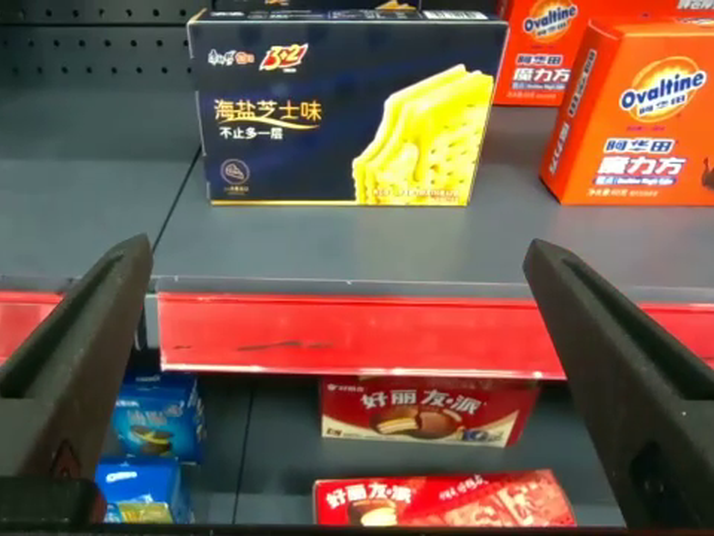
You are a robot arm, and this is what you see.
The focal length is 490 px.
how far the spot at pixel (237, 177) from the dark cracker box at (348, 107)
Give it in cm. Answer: About 8.5 cm.
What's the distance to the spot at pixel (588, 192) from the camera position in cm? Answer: About 33.6 cm.
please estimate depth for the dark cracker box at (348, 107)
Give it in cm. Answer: About 29.2 cm.
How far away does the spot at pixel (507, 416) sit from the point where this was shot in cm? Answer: About 65.2 cm.
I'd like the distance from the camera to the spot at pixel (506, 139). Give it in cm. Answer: About 42.4 cm.
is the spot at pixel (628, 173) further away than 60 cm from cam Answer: No.
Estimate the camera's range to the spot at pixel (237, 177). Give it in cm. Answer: About 31.3 cm.
